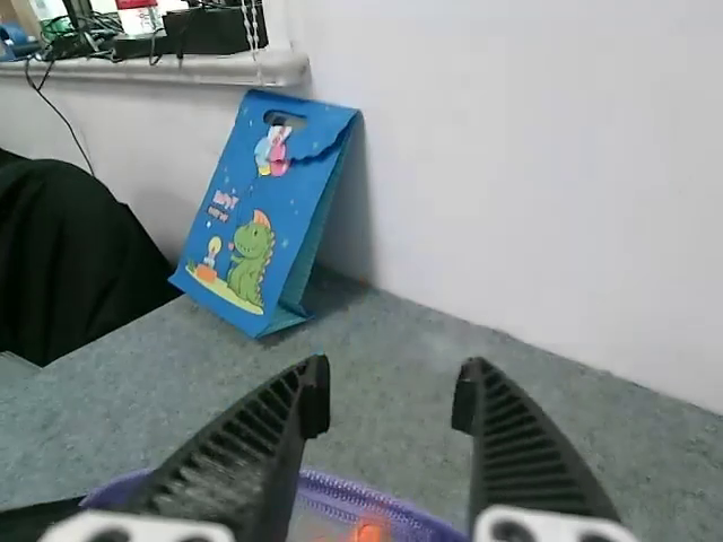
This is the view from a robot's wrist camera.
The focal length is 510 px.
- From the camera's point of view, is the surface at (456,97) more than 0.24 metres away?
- Yes
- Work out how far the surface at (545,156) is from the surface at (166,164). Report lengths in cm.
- 61.9 centimetres
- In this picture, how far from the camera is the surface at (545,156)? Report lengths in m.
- 0.402 metres
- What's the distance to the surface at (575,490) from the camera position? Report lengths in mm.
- 81 millimetres
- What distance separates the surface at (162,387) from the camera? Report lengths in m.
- 0.496 metres
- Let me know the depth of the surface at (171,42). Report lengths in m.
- 0.652 metres
